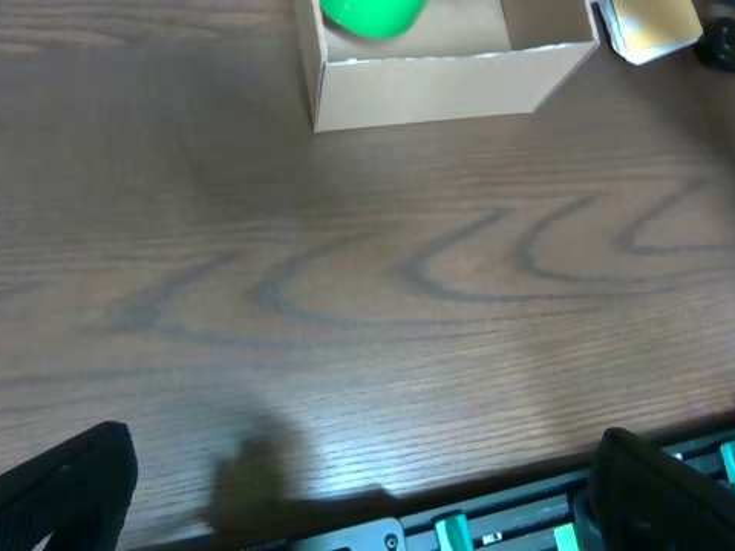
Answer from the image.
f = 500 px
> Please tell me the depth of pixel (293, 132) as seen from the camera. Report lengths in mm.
approx. 395 mm
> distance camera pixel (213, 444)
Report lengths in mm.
approx. 347 mm
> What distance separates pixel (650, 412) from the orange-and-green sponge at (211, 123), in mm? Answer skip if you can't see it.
skip
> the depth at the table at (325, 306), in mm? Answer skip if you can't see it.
approx. 376 mm
